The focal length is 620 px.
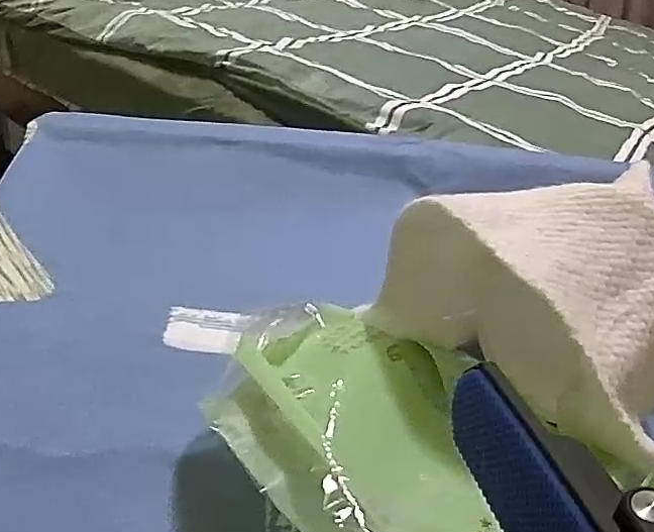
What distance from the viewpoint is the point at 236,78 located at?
41.57 inches

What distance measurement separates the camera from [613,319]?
0.660 ft

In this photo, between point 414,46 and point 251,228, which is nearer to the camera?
point 251,228

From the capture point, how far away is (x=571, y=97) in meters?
1.146

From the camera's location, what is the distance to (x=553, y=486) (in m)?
0.084

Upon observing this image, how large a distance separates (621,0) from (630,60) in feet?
4.632

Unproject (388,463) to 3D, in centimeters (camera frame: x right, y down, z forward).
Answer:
(2.1, 6.3, 19.1)

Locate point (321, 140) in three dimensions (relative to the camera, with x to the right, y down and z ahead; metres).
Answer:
(-0.003, -0.078, 0.383)

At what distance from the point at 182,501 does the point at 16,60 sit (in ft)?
5.155

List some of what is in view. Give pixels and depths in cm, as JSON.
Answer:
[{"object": "blue cloth", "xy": [94, 264], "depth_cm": 28.8}]

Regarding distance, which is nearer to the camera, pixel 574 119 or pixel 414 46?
pixel 574 119

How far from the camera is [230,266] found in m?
0.305

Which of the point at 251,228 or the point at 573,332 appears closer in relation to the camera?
the point at 573,332

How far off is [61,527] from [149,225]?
6.90 inches

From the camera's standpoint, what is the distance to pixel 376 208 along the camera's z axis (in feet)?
1.176

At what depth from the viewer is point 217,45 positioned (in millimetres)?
1114

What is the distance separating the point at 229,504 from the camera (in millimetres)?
201
